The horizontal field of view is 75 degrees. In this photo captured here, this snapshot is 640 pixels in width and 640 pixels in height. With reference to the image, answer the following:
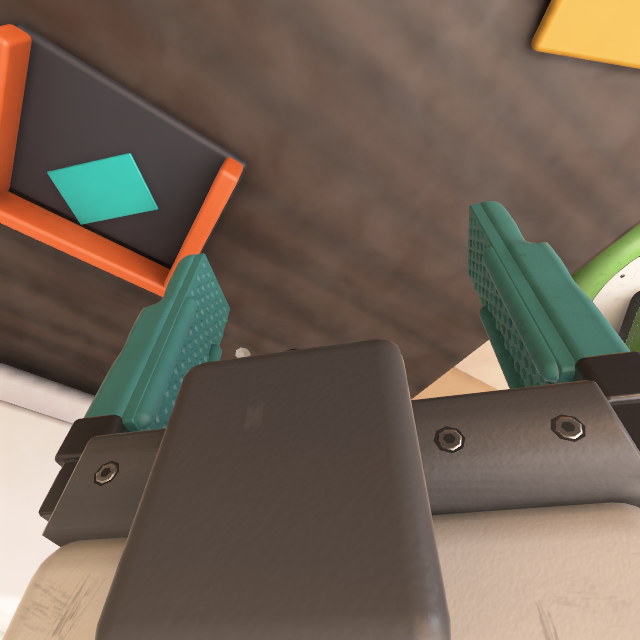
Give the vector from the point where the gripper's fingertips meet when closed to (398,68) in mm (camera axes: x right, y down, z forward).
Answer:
(41, -131, 96)

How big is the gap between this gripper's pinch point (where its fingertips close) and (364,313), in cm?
22.8

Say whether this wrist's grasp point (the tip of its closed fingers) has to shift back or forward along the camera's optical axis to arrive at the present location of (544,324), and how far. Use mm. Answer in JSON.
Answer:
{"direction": "back", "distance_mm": 63}

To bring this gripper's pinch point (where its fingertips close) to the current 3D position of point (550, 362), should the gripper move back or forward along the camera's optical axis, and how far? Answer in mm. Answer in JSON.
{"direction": "back", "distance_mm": 70}

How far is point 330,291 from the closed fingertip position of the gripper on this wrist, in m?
0.21

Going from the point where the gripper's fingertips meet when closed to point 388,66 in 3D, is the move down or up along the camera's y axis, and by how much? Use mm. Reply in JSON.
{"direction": "up", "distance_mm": 132}

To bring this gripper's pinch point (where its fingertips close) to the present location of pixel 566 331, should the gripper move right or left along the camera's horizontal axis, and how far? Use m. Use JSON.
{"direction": "right", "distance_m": 0.047}

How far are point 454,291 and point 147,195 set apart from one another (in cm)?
25.8

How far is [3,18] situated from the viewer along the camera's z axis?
242mm

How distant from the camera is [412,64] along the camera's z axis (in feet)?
0.82

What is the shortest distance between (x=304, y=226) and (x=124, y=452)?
10.48 inches

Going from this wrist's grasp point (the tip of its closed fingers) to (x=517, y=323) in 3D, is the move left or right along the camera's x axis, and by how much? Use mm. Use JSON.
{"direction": "right", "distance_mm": 40}

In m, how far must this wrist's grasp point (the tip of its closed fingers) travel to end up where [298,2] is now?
0.17

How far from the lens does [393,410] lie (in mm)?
47

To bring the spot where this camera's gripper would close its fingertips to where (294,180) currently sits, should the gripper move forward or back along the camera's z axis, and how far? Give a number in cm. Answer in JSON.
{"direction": "forward", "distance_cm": 14.4}

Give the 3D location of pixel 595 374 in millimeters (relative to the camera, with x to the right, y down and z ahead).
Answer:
(53, 10, 79)

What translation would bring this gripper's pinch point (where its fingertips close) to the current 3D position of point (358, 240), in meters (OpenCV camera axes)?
(0.024, -0.041, 0.175)

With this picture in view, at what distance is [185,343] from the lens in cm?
13.0

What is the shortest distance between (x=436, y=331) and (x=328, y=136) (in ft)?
0.67

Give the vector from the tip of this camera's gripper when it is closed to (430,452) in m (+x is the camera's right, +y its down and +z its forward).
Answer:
(0.011, 0.043, -0.091)
